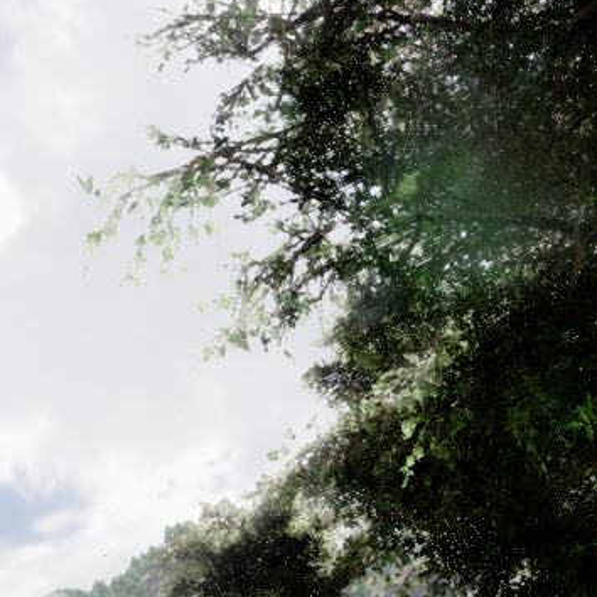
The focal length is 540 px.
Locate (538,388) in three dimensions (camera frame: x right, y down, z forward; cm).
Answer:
(108, 41, 233)

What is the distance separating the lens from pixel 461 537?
4481mm

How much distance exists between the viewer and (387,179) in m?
2.40

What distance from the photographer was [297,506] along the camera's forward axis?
66.9 feet

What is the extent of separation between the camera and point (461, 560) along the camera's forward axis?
422 cm

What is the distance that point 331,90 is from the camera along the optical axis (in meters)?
3.19

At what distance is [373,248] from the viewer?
8.93 ft

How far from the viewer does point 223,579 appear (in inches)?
779

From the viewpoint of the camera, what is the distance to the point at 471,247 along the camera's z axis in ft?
9.04

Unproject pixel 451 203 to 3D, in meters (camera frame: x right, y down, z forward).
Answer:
(0.71, -0.43, 2.49)

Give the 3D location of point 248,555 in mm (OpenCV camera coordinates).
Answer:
(-1939, 10419, 21085)

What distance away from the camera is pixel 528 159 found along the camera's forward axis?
304cm
